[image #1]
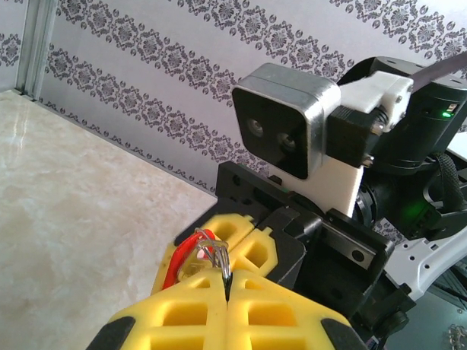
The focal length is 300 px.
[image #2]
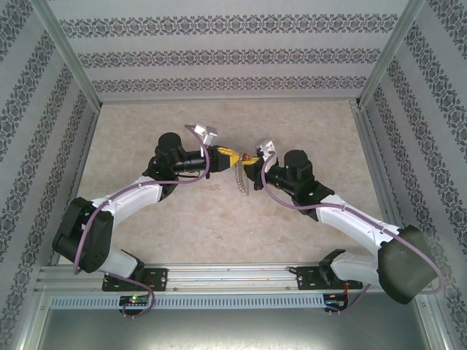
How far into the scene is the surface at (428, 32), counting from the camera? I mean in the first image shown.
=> 22.3 in
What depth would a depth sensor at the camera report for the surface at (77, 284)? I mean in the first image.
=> 13.8 in
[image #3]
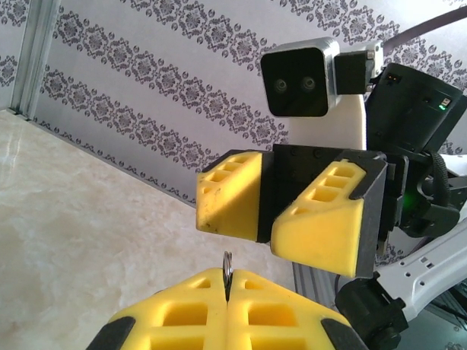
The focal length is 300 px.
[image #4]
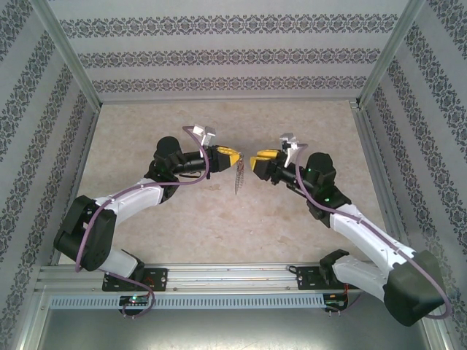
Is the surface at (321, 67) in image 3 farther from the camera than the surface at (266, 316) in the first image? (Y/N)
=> Y
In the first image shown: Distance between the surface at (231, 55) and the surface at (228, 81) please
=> 2.1 in
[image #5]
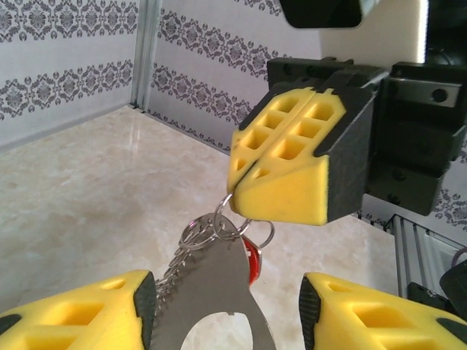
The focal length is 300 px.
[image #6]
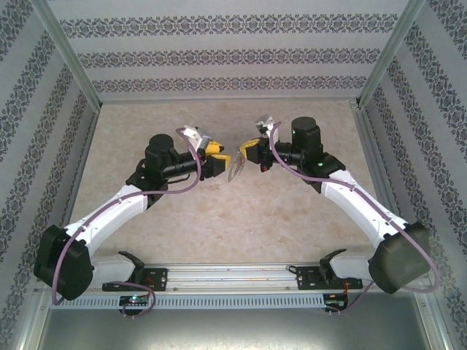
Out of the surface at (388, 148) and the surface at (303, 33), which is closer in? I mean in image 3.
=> The surface at (388, 148)
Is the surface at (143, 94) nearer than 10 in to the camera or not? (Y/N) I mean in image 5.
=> N
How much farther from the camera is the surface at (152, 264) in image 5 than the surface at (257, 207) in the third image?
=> 8.9 in
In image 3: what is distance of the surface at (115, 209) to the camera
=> 20.8 in
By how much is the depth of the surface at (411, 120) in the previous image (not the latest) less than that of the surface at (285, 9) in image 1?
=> 17.4 in
